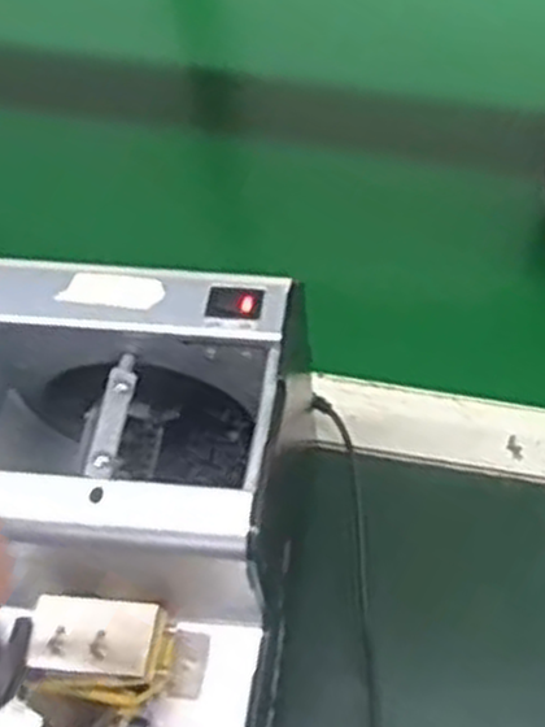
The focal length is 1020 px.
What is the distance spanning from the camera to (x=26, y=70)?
2.580ft

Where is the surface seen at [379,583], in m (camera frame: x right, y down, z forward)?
(0.050, 0.101, 0.471)

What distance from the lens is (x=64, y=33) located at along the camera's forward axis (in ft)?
2.811

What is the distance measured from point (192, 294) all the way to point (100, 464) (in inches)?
2.84

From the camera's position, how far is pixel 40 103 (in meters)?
0.803

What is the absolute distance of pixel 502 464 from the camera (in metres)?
0.504

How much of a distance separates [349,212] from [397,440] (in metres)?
0.387

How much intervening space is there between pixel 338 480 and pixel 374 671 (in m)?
0.089

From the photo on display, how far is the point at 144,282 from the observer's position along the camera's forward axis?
397 mm

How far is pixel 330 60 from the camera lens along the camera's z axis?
82.1 cm

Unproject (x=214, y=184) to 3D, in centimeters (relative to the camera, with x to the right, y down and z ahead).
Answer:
(-4.7, -15.1, 86.4)

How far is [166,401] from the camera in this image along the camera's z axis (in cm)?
45.6

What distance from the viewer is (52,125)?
2.673ft

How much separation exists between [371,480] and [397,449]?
0.029m

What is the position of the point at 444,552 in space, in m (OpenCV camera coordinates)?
(0.082, 0.089, 0.479)

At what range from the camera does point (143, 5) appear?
0.850m
